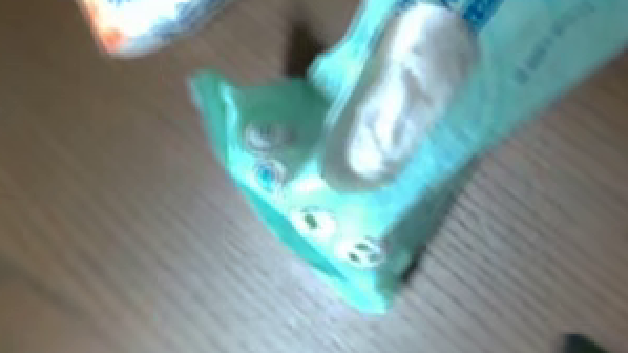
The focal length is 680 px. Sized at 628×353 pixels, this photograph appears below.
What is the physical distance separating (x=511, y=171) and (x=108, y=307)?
15.3 centimetres

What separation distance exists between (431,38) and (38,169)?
0.167 m

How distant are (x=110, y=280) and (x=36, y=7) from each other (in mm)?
100

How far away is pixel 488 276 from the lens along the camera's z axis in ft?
0.624

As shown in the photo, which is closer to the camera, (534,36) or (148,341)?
(534,36)

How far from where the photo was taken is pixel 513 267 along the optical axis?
187 mm

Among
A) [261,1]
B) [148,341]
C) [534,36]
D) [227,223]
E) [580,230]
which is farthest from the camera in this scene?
[148,341]

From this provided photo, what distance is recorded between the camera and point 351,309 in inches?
8.25

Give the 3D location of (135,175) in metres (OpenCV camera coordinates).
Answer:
(-0.061, 0.000, 0.231)

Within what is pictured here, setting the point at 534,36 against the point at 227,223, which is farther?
the point at 227,223

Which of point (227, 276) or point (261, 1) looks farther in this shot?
point (227, 276)

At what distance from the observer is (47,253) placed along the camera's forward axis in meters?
0.257

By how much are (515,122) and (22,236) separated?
19.4 cm

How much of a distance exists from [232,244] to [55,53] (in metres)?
0.092

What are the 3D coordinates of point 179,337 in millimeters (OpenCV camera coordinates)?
(-47, 56, 239)

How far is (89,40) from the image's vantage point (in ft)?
0.742

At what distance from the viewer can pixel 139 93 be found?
22.3cm

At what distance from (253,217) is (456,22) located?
10.0 centimetres

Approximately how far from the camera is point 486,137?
0.503 ft

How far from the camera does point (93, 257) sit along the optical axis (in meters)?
0.247

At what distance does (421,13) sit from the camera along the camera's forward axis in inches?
5.60

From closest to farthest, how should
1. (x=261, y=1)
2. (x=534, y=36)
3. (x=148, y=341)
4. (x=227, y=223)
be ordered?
(x=534, y=36)
(x=261, y=1)
(x=227, y=223)
(x=148, y=341)

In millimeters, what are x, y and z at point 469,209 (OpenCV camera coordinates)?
(42, 9, 188)
